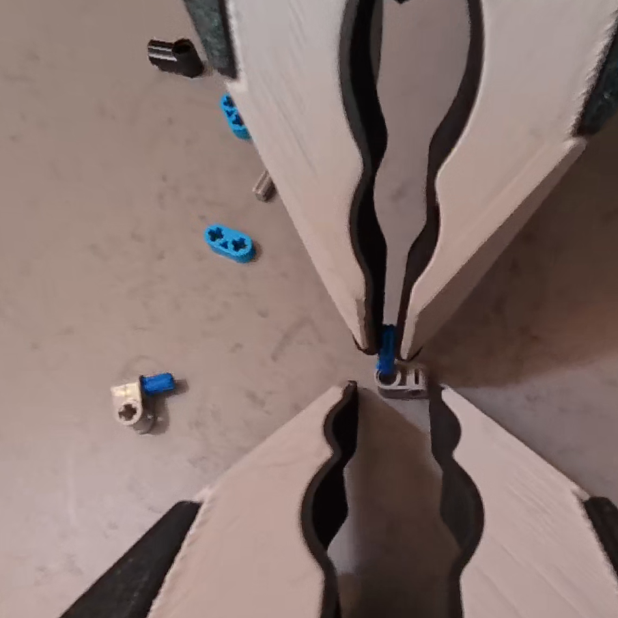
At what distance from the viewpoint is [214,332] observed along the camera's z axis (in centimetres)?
17.2

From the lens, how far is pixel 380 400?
0.503 feet

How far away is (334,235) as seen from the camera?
0.118m

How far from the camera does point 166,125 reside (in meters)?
0.211

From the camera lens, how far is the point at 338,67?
101mm

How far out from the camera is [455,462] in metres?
0.097

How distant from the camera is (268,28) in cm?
10.1

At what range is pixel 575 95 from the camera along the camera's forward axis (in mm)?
92
